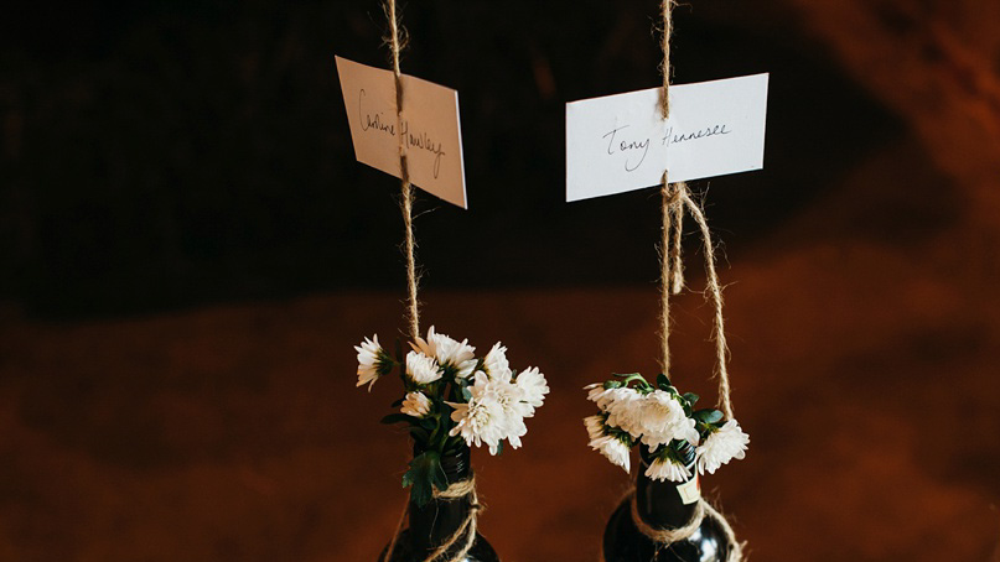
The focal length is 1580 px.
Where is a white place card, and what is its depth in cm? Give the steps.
Location: (666, 144)
Edge pixels: (566, 156), (767, 112)
Apparent size = sqrt((767 - 566)^2 + (156 - 112)^2) = 206 px
Real size ≈ 8.4 cm
Distance = focal length * real size / apparent size = 1580 * 8.4 / 206 = 64.4 cm
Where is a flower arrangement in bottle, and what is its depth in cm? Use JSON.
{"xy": [445, 539], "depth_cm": 66.2}
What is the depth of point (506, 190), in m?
0.825
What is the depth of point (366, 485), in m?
0.879
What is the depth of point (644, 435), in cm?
63.8
